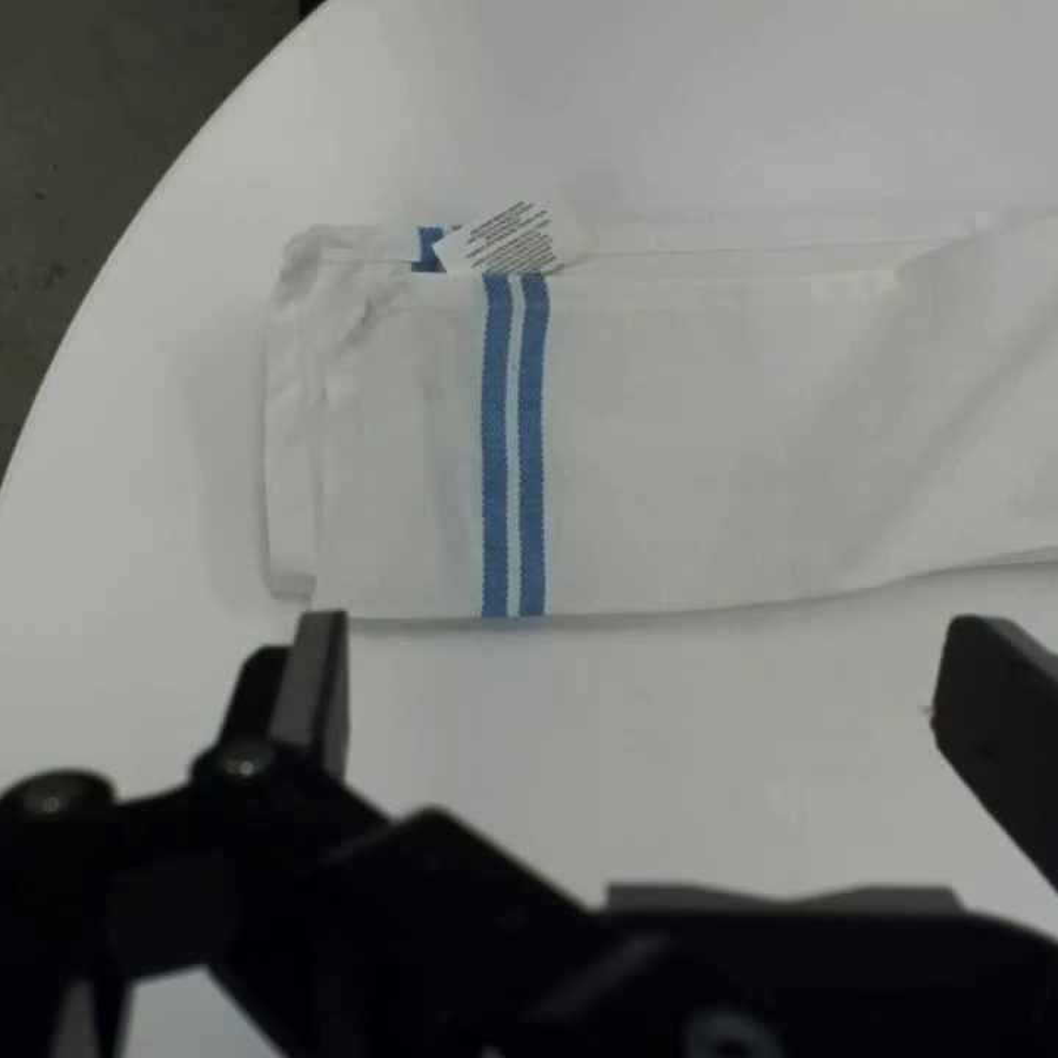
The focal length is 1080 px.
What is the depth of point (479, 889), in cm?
8.9
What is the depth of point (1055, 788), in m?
0.13
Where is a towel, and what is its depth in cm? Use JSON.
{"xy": [713, 441], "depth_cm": 43.6}
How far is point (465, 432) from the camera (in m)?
0.43
